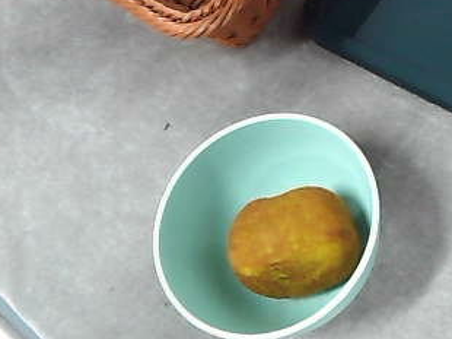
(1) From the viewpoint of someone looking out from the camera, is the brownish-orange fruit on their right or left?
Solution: right
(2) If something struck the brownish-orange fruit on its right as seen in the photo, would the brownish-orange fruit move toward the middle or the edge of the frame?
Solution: the middle
